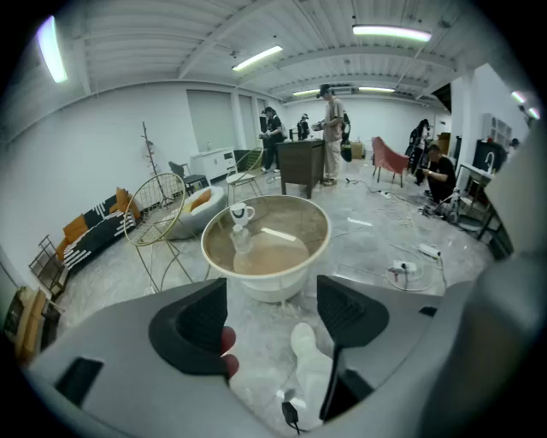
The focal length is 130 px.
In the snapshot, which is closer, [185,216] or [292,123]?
[185,216]

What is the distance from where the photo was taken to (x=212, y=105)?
2.881 m

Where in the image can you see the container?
[242,242]

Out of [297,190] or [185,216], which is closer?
[185,216]

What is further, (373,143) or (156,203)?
(156,203)

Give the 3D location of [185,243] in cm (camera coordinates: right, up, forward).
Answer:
(-95.9, -29.8, 125.3)

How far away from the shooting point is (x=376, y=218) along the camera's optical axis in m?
1.216

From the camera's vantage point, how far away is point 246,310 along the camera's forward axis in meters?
0.654

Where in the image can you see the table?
(318,248)

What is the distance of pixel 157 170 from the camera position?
2.050 meters

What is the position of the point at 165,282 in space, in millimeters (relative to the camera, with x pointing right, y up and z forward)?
(-896, -559, 830)

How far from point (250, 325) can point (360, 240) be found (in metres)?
1.063

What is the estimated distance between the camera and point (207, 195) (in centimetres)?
143.1

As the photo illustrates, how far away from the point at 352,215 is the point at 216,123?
13.831 ft

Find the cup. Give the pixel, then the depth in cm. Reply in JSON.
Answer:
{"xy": [240, 214], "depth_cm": 56.1}

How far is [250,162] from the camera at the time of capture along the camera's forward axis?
3.665m

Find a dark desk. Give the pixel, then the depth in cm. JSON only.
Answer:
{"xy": [301, 166], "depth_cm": 160.0}

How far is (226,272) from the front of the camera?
1.372 ft

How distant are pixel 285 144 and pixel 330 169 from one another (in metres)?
0.963

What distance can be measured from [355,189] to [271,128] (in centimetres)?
228.2

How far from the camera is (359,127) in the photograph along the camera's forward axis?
163.79 inches
